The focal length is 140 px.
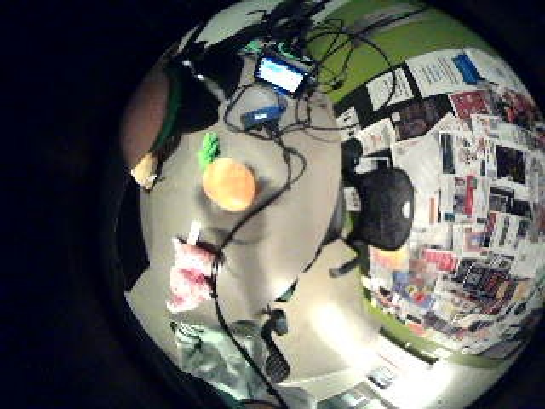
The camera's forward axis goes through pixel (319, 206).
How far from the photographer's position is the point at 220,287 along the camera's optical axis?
242 millimetres

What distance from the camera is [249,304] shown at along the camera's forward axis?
28.2cm

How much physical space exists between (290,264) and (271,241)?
0.09m

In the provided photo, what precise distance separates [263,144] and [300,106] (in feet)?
0.49

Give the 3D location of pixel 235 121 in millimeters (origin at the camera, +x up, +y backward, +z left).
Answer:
(186, -234, 185)

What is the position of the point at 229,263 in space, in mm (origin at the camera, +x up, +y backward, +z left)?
(-129, -255, 205)

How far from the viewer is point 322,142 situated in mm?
347

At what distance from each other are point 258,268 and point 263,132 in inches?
12.50

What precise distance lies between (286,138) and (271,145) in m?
0.04

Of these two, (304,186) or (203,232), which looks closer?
(203,232)

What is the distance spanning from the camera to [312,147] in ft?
1.10

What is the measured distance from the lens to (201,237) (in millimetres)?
222

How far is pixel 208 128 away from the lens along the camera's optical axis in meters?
0.20

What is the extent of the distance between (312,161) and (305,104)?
163mm

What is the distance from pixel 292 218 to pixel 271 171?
12.0cm

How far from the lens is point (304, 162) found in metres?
0.32

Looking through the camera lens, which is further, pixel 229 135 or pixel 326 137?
pixel 326 137

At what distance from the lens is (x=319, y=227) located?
1.206 ft

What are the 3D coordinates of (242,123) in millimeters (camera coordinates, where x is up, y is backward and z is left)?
(179, -237, 166)

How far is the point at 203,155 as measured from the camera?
0.21 meters
